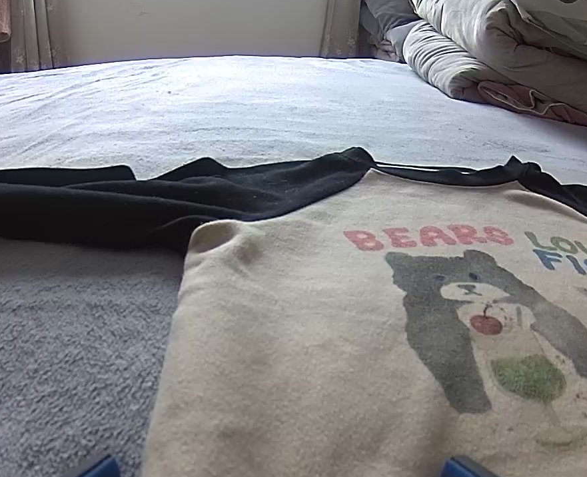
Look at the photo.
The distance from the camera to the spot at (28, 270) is twenty-four centimetres.
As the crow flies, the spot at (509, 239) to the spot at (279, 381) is twenty centimetres.
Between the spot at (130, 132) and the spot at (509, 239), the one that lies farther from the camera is the spot at (130, 132).
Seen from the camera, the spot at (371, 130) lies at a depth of fifty-seven centimetres.
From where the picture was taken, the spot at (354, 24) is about two hundred twenty-nine centimetres away.
